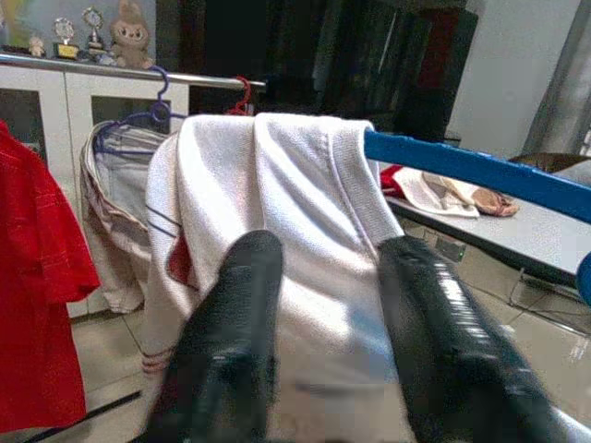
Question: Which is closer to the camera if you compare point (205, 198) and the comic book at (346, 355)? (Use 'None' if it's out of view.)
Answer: None

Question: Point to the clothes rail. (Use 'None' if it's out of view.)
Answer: (111, 72)

